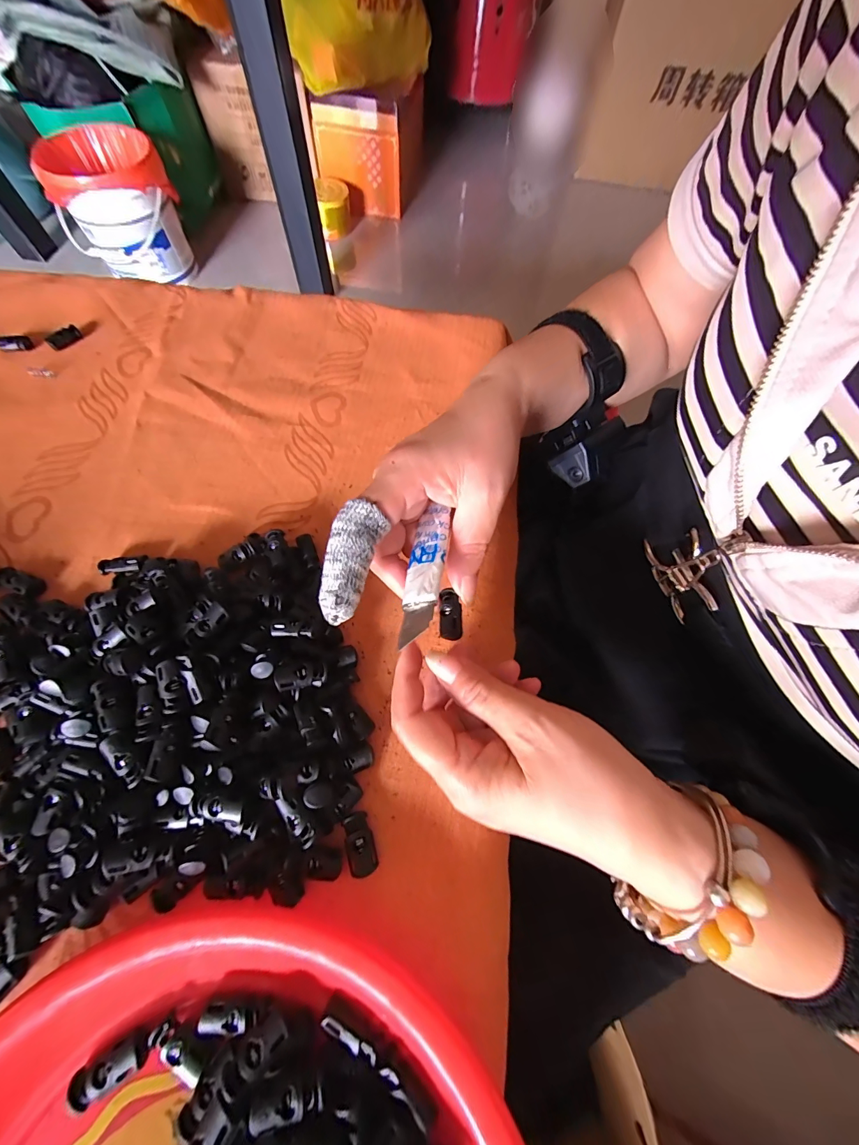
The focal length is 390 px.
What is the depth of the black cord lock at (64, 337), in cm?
33.8
